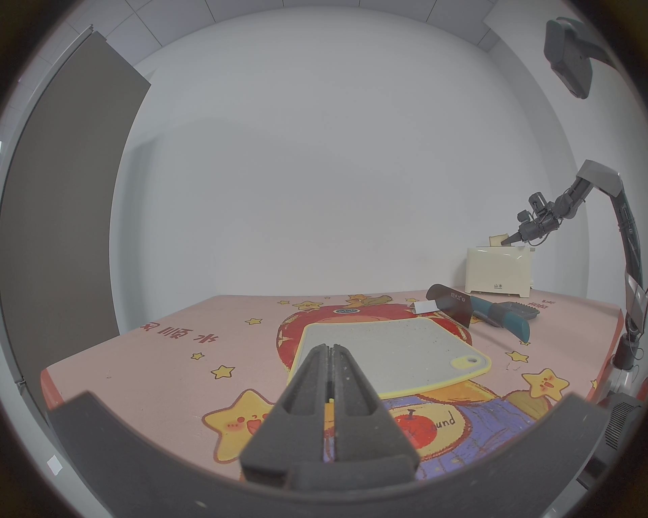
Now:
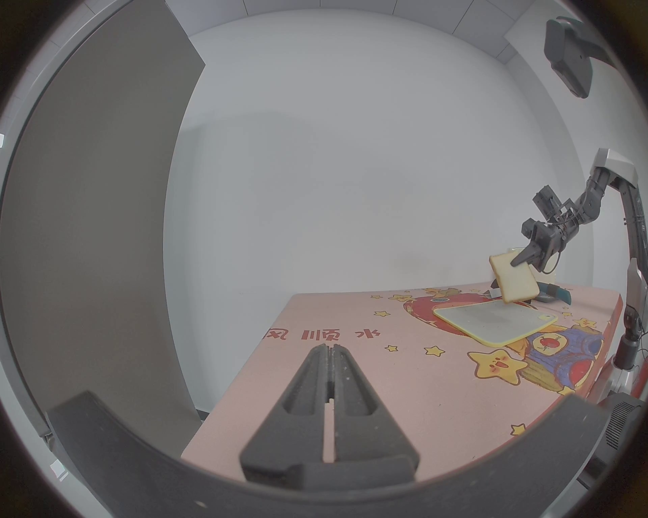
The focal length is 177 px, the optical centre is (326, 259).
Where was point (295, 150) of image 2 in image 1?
[223, 155]
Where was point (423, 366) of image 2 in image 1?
[189, 380]
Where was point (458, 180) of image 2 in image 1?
[402, 170]
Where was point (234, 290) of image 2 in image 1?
[172, 289]
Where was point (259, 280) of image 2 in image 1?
[189, 280]
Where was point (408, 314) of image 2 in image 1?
[279, 325]
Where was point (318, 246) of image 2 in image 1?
[237, 248]
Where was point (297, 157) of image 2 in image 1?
[223, 162]
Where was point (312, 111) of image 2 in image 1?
[244, 114]
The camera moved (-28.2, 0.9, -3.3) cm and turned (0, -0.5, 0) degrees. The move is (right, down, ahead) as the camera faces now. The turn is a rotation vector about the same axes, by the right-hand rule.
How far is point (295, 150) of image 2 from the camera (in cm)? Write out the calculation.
Same point in image 1: (223, 155)
Lens distortion: too large to triangulate
Depth ≈ 60.5 cm
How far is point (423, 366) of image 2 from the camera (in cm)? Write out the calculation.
Same point in image 1: (189, 380)
Lens distortion: too large to triangulate
Depth ≈ 18.4 cm
